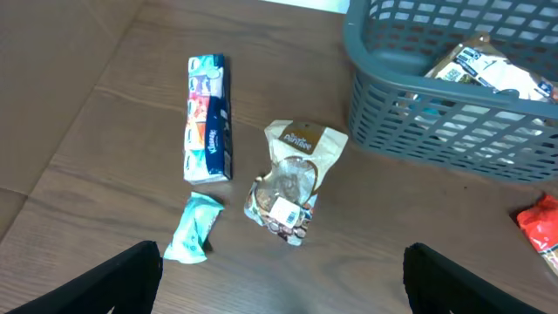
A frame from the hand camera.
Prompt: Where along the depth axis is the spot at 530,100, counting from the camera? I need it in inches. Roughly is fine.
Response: 11 inches.

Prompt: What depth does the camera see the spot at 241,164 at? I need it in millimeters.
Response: 555 millimeters.

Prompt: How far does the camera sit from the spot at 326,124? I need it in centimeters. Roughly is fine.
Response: 58 centimeters.

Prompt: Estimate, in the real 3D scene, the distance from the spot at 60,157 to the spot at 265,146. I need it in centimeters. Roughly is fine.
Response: 43 centimeters.

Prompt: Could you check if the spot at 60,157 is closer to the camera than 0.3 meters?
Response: No.

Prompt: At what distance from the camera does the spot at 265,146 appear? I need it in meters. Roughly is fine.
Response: 0.57 meters.

